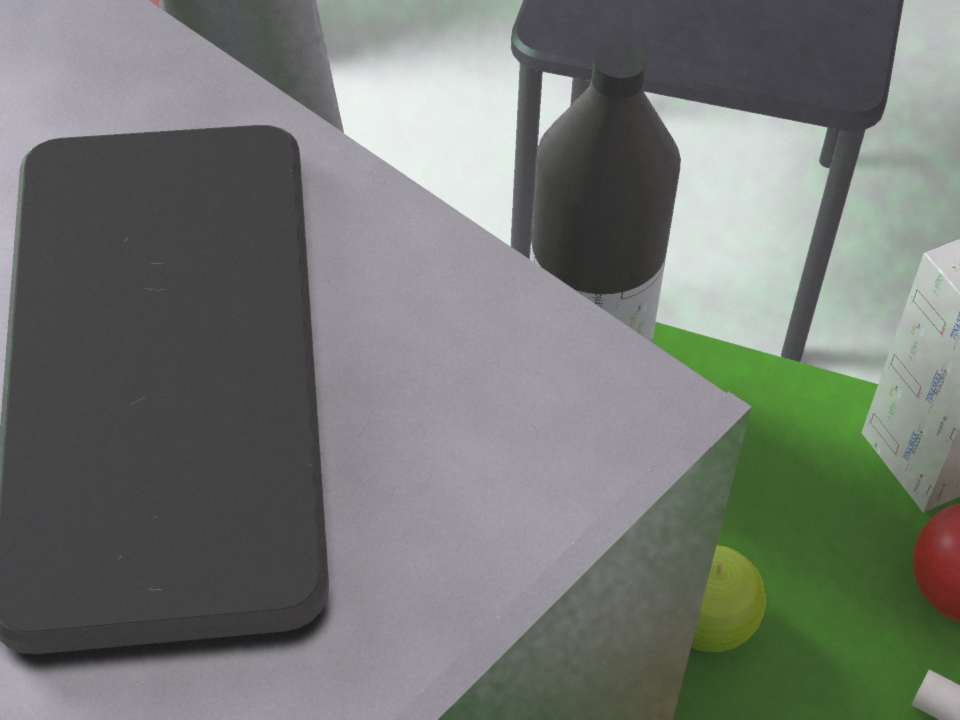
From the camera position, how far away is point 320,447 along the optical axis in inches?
15.82

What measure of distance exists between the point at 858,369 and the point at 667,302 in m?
0.27

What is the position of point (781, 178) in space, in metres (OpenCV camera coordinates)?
(0.443, -0.267, 2.445)

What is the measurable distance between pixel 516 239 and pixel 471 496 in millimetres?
1801

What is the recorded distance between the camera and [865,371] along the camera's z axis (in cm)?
222.7

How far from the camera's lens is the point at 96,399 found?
399 millimetres

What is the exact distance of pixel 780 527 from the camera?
3.703ft

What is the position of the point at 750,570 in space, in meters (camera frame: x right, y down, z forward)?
(0.169, 0.132, 1.042)

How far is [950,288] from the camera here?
1013 millimetres

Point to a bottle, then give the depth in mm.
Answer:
(608, 192), 984 mm

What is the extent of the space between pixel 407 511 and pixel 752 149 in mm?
2160

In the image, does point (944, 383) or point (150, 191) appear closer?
point (150, 191)

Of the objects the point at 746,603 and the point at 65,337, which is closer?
the point at 65,337

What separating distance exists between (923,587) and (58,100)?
0.75 metres

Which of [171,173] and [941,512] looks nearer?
[171,173]

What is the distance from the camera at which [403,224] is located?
1.466 ft

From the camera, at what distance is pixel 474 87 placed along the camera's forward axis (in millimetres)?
2551

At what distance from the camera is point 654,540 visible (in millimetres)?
411
